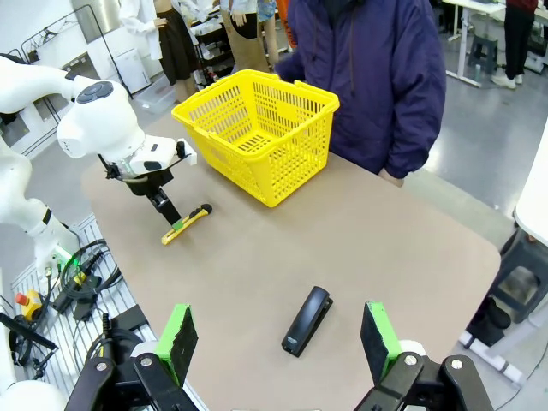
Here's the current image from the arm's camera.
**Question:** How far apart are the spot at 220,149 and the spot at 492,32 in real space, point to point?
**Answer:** 515.8 centimetres

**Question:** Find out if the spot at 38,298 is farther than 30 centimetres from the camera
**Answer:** yes

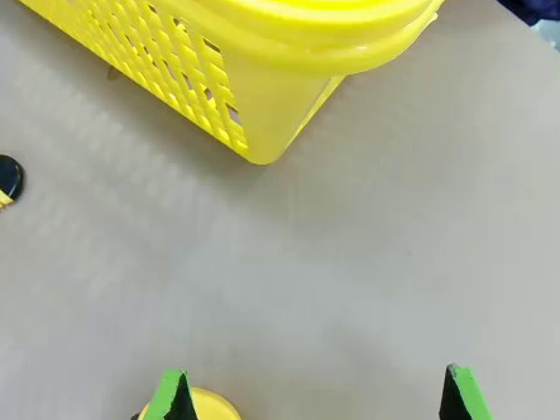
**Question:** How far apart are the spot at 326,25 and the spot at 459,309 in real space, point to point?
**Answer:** 22.6 centimetres

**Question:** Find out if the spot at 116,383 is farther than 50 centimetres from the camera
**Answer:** no

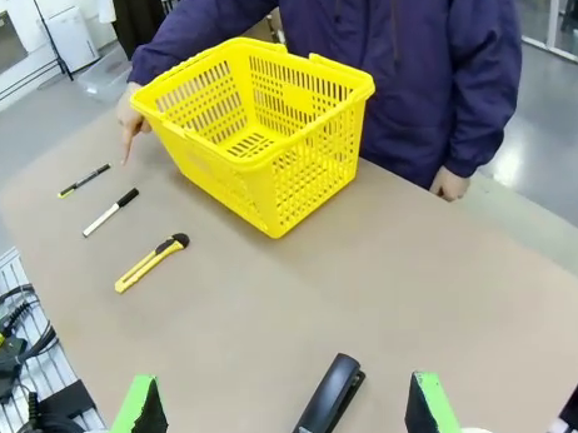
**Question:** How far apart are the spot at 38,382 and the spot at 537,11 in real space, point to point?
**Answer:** 424.7 centimetres

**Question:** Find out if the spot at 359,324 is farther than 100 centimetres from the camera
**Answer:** no

